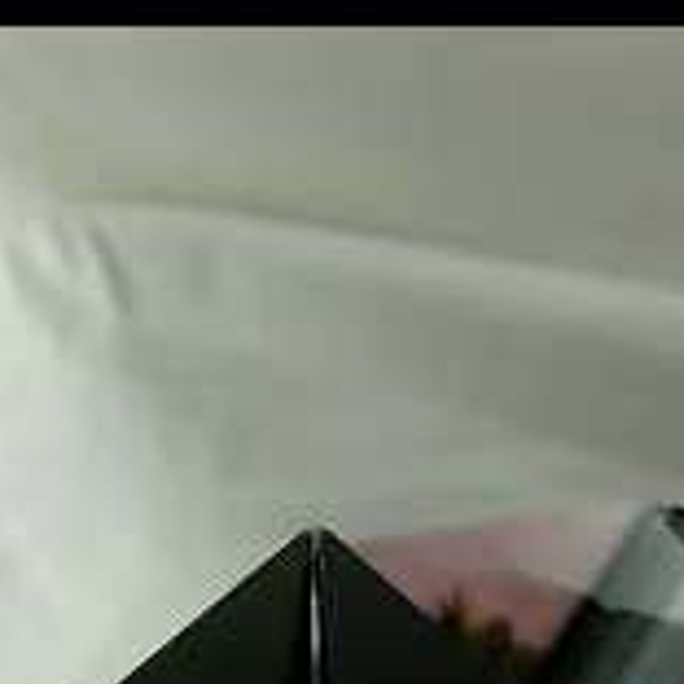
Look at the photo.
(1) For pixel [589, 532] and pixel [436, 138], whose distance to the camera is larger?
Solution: Pixel [589, 532]
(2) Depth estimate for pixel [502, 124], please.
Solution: 14.6 inches
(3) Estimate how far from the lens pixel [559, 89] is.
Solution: 15.3 inches
